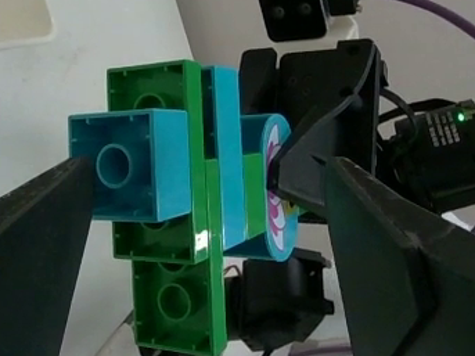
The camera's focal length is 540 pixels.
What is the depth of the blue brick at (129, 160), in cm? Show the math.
True size ≈ 3.1 cm
Edges: (127, 111), (132, 220)
Apparent size = √((132 - 127)² + (220 - 111)²) = 109 px
Depth = focal length · true size / apparent size = 540 · 3.1 / 109 = 15.4 cm
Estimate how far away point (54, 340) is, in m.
0.12
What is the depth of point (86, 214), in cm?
14.3
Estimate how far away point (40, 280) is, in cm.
10.8
